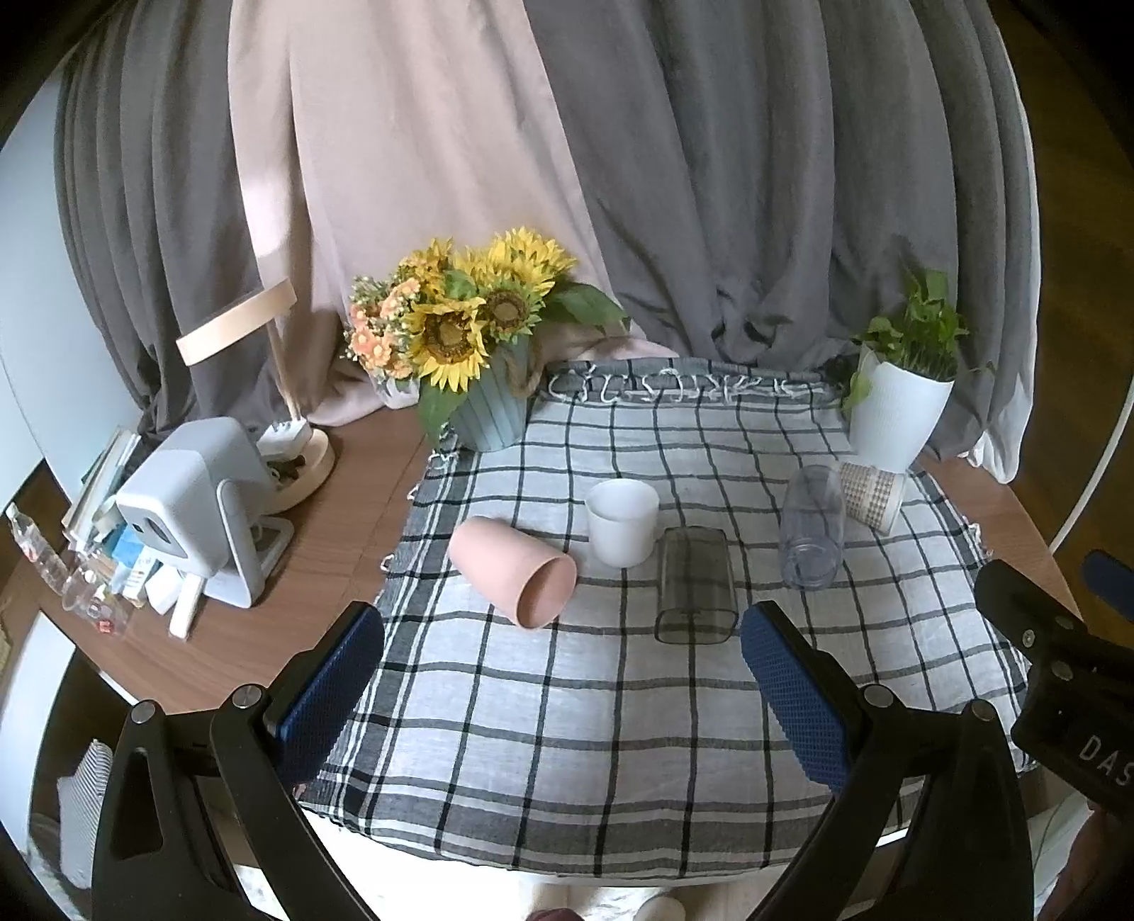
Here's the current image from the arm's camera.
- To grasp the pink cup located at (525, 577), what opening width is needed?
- 65 mm
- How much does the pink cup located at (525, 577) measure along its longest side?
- 121 mm
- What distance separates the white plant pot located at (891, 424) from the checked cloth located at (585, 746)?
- 506 mm
